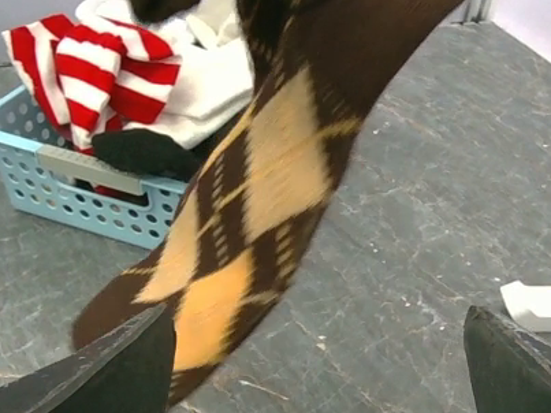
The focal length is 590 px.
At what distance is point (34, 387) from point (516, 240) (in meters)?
0.48

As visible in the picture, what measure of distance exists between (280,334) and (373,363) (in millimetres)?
68

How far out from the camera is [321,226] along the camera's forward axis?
0.50 meters

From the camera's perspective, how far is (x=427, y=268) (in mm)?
469

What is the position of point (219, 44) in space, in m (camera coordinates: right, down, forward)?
(-0.045, -0.133, 0.504)

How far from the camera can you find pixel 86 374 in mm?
98

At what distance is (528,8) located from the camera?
856 millimetres

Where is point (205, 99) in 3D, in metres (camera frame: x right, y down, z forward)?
(-0.053, -0.083, 0.473)

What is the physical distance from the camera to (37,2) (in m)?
0.74

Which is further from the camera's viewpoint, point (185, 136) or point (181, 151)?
point (185, 136)

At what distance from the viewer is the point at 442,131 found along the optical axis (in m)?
0.63

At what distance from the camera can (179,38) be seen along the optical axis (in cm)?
51.7

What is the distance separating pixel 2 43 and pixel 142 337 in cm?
73.6

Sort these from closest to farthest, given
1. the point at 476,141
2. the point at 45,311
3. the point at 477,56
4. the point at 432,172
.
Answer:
1. the point at 45,311
2. the point at 432,172
3. the point at 476,141
4. the point at 477,56

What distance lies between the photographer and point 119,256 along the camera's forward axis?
1.525 ft

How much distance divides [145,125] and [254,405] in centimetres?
21.8

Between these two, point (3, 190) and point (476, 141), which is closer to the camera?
point (3, 190)

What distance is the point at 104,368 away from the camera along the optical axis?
0.338 feet

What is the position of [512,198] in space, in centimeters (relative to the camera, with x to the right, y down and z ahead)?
(22.5, -0.7, 54.7)

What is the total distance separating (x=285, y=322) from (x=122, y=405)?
0.32 metres

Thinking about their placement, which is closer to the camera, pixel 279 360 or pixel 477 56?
pixel 279 360

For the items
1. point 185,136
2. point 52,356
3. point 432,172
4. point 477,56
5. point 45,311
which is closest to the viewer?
point 52,356

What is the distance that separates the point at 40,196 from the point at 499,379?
425 millimetres
